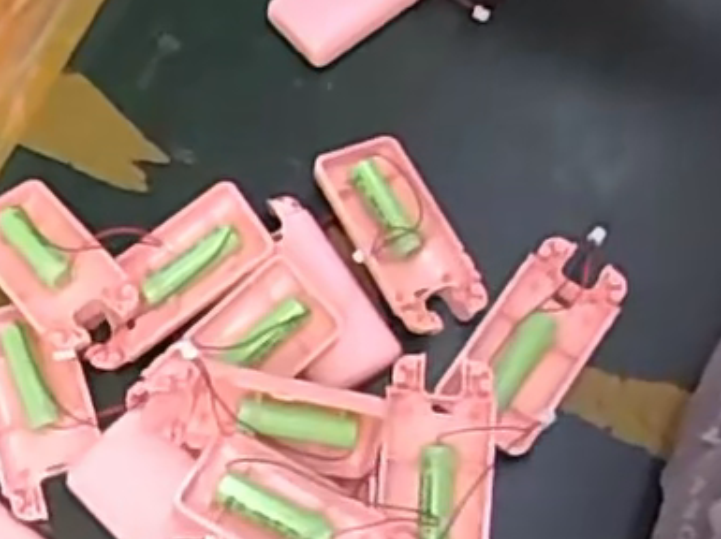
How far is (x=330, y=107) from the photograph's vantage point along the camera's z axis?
54.7cm

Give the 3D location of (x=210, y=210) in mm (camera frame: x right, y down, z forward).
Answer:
(-67, -26, 503)

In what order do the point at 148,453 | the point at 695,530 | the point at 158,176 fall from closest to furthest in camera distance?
1. the point at 695,530
2. the point at 148,453
3. the point at 158,176

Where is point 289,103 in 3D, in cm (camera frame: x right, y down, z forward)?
(-3.4, -8.0, 54.4)

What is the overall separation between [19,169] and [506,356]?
24.1 cm

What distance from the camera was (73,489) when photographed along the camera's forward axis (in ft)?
1.537

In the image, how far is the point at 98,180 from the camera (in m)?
0.530

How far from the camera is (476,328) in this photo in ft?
1.642

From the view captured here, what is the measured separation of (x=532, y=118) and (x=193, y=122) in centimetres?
16.5

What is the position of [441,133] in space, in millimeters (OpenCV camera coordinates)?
(39, -66, 555)

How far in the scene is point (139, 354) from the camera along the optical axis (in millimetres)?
487

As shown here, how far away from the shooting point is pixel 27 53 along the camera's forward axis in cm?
54.4

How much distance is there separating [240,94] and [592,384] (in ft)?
0.697

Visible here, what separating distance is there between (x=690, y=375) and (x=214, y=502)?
0.238 meters

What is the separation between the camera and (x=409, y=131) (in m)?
0.555

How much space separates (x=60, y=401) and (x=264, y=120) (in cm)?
16.4

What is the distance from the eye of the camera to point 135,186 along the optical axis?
0.533 meters

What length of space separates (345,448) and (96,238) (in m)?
0.142

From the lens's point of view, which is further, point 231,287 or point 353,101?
point 353,101

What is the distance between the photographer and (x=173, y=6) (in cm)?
56.5

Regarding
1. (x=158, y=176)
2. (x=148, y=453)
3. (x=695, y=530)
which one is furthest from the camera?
(x=158, y=176)

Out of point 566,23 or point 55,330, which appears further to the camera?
point 566,23

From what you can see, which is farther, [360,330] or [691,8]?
[691,8]
